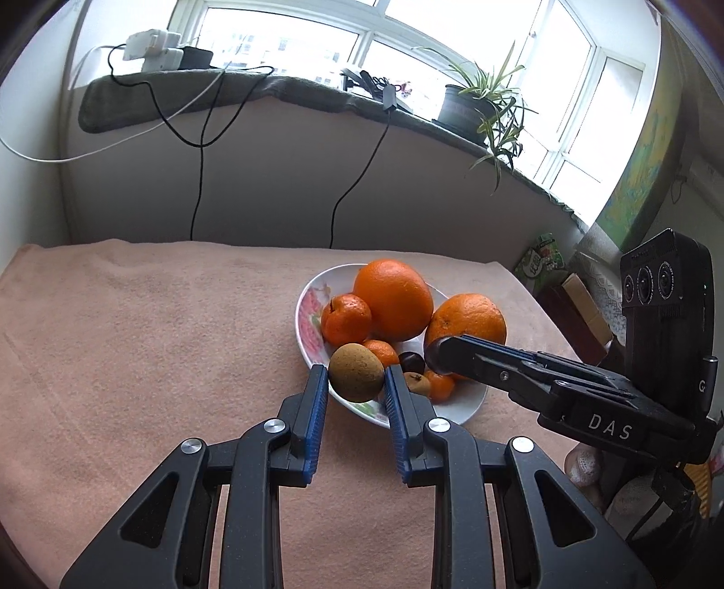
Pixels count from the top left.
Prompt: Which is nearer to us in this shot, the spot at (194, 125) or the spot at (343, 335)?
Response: The spot at (343, 335).

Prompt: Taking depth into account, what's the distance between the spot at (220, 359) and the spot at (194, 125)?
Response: ~320 millimetres.

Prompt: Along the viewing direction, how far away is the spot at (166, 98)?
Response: ~229 millimetres.

